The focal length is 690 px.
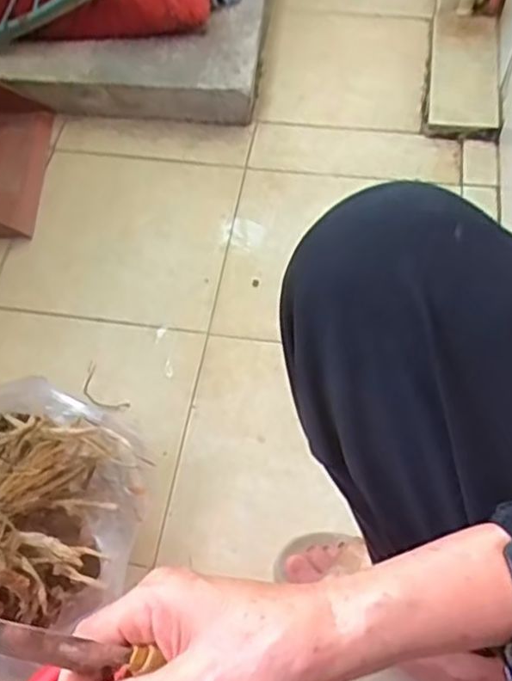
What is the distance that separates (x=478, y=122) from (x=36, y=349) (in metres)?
0.699

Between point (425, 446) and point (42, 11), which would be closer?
point (425, 446)

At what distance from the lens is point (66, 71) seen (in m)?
1.080

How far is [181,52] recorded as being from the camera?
1.117 m

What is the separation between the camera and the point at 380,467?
1.151 ft

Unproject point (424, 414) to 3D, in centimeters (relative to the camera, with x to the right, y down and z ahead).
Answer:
(8.1, 3.7, 33.7)

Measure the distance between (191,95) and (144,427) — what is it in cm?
54.5

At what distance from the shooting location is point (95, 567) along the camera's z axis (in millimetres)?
572

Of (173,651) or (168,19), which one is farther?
(168,19)

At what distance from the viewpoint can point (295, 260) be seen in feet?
1.187

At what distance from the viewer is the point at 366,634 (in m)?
0.263

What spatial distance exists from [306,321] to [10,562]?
34.9cm

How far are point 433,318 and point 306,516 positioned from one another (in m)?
0.426

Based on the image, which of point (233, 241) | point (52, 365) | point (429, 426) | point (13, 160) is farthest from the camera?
point (13, 160)

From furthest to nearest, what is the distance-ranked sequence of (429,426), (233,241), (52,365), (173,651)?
(233,241), (52,365), (429,426), (173,651)

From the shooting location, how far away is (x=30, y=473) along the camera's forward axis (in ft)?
1.856

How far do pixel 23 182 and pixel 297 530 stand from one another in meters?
0.650

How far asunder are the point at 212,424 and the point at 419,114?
0.603 metres

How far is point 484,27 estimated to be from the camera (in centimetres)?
119.5

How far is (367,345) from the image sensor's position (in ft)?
1.112

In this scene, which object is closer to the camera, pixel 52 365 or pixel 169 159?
pixel 52 365

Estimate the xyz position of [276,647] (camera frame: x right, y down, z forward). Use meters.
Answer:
(0.008, 0.118, 0.253)

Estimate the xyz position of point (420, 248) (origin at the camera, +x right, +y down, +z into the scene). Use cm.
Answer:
(7.5, -4.2, 33.1)
